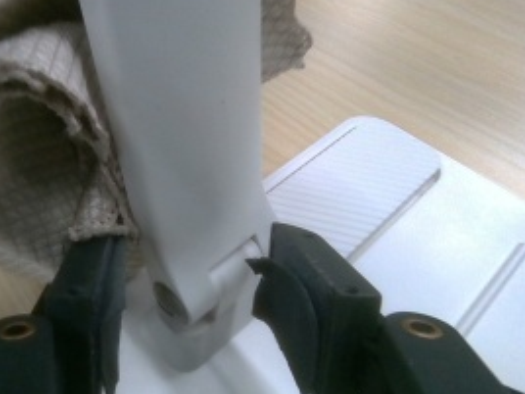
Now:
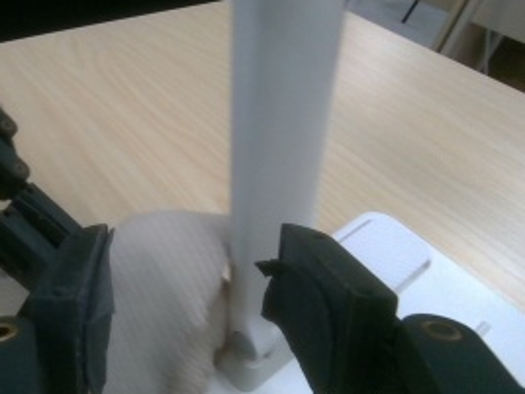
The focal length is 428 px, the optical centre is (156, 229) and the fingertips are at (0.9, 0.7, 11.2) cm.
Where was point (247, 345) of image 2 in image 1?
[175, 304]
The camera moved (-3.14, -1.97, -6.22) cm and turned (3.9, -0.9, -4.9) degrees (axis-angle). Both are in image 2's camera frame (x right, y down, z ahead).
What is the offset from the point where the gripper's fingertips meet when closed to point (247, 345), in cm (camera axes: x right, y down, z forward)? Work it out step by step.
Match in image 1: (175, 304)
Lens distortion: small
Corrected for the turn = (175, 304) rotated by (-3.9, 0.9, 4.9) degrees = (174, 336)
Parallax in x = 174 − 247 = -73 px
Pixels from centre = 174 − 156 = 18 px
Depth = (focal length × move right − pixels from centre × move ahead) / parallax = (428 × (-3.14) − 18 × (-6.22)) / (-73) = (-1343.92 − (-111.96)) / (-73) = -1231.96 / (-73) = 16.9 cm
Right of the camera = (x − centre x) × depth / focal length = (247 − 156) × 16.9 / 428 = 3.6 cm
Down from the camera = (y − centre y) × depth / focal length = (345 − 229) × 16.9 / 428 = 4.6 cm
From the fingertips = (right, down, depth) − fingertips = (3.6, 4.6, 16.9) − (0.9, 0.7, 11.2) = (2.7, 3.9, 5.7) cm
Between the fingers? no
